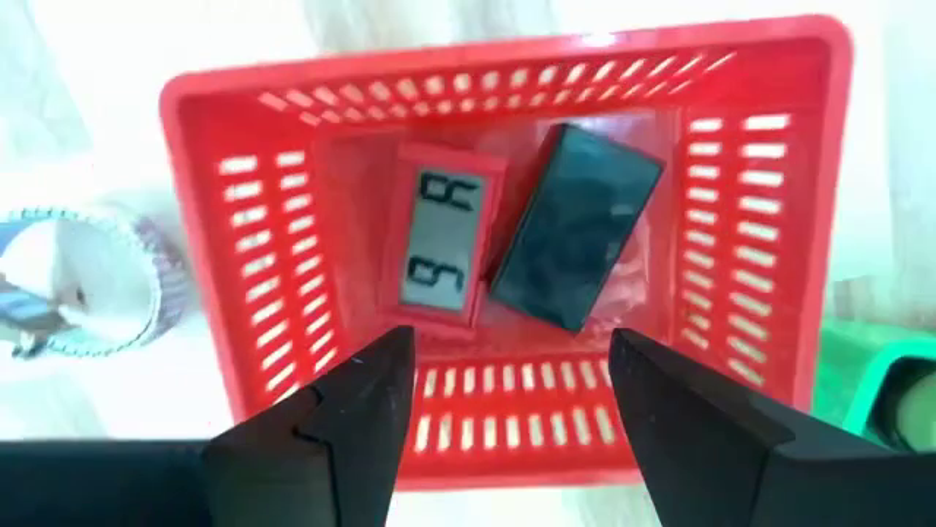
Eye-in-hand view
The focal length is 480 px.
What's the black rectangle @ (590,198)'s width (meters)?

around 0.033 meters

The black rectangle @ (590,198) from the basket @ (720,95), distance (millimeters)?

around 45 millimeters

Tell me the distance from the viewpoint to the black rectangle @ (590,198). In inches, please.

around 5.8 inches

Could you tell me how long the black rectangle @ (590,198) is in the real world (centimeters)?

around 6.0 centimeters

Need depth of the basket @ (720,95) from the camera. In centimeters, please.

around 13.2 centimeters

